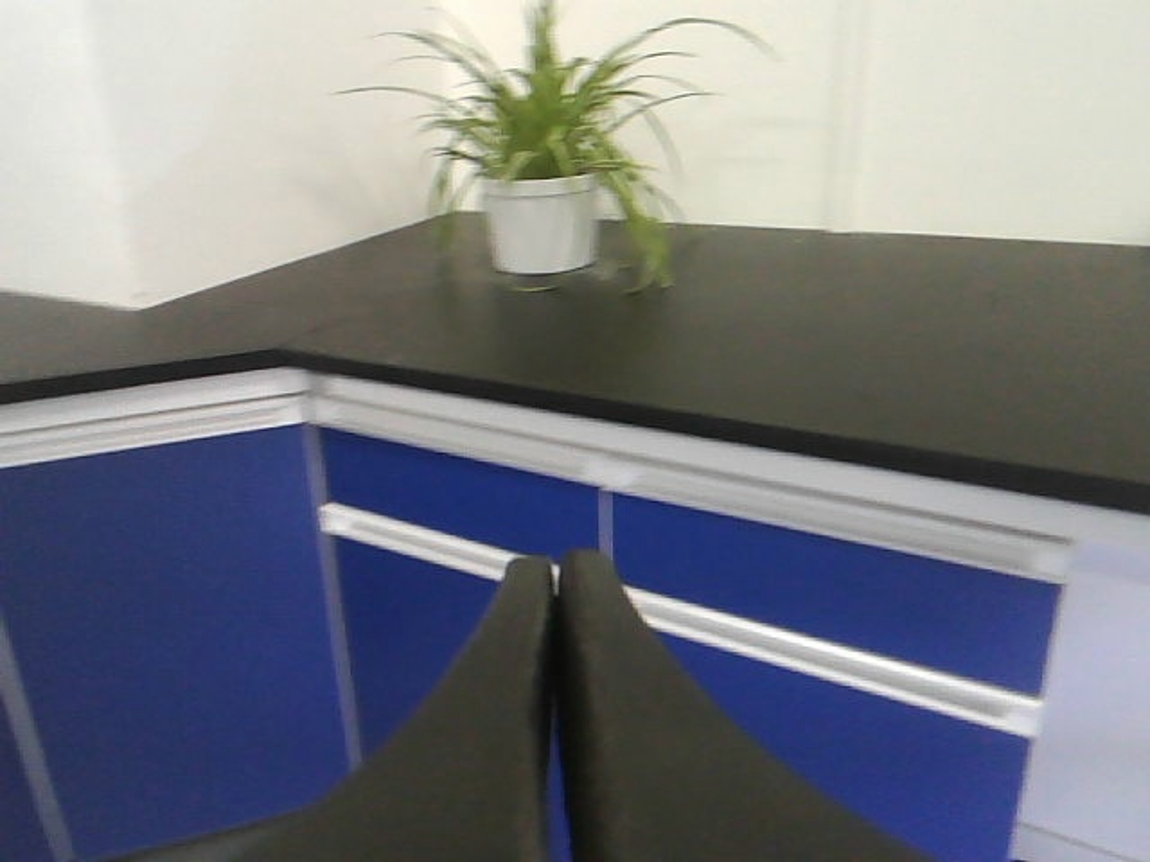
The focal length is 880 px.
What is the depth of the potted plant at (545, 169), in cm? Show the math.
Physical size ≈ 29.7 cm
Edge pixels: (534, 273), (559, 53)
Size in pixels = √((559 − 534)² + (273 − 53)²) = 221 px
Depth = focal length × physical size ÷ size in pixels = 880 × 29.7 ÷ 221 = 118.3 cm
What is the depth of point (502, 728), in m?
0.076
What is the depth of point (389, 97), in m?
1.461
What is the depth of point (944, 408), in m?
0.710
